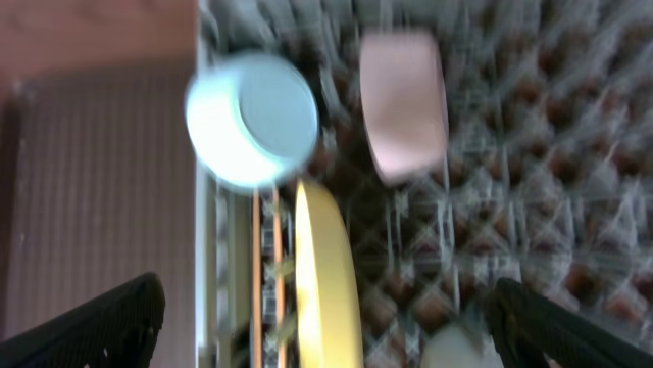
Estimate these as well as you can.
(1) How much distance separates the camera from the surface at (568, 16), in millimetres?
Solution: roughly 329 millimetres
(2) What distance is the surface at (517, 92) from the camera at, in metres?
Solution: roughly 0.335 metres
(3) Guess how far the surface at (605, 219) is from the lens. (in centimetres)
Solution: roughly 30.5 centimetres
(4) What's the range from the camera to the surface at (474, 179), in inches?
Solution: roughly 12.8 inches
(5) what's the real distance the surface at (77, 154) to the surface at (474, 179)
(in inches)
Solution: roughly 18.0 inches
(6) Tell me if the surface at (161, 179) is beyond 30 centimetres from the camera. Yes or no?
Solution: yes
